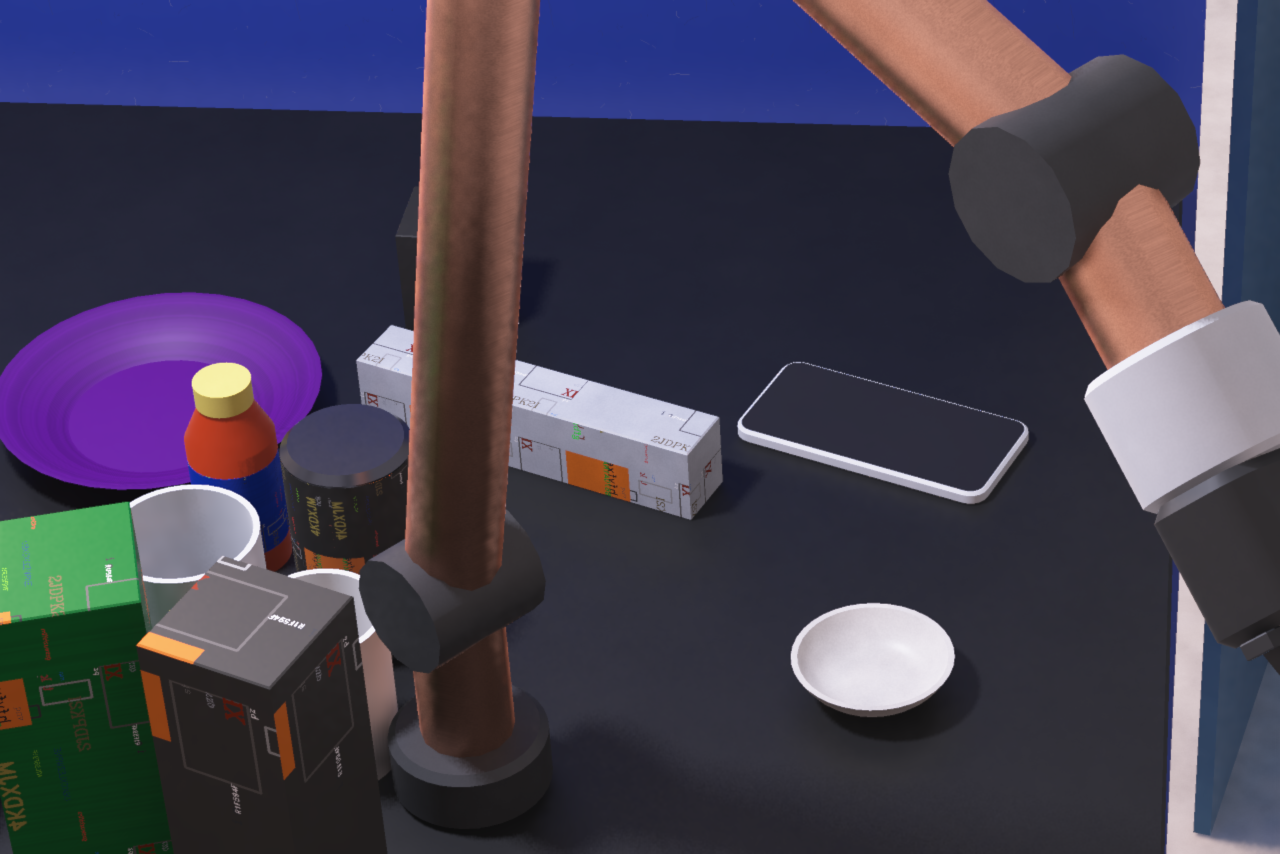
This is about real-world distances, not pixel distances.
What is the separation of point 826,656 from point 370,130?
584 mm

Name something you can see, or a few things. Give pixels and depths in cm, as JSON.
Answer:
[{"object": "box", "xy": [579, 431], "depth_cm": 190.4}, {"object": "phone", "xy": [884, 432], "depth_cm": 194.0}]

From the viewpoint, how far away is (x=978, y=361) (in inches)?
78.77

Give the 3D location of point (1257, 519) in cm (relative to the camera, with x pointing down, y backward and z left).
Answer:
(3.1, -119.3, -20.5)

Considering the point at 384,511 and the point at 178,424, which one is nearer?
the point at 384,511

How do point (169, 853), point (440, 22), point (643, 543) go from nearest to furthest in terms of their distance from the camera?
point (440, 22) < point (169, 853) < point (643, 543)

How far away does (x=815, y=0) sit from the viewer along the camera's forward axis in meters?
1.265

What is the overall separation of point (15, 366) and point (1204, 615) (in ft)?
3.174

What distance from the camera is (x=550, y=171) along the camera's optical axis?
217.9cm

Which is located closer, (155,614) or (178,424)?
(155,614)

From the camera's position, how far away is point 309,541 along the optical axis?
177.7 centimetres

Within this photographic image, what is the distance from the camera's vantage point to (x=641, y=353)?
6.640 feet

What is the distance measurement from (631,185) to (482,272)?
0.663m

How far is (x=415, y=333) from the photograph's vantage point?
5.096ft

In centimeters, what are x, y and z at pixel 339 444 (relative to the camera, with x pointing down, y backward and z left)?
(0.9, -176.8, 14.8)

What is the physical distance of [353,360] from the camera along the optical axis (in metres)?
2.033

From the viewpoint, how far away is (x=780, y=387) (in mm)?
1977

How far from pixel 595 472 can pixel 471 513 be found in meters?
0.310
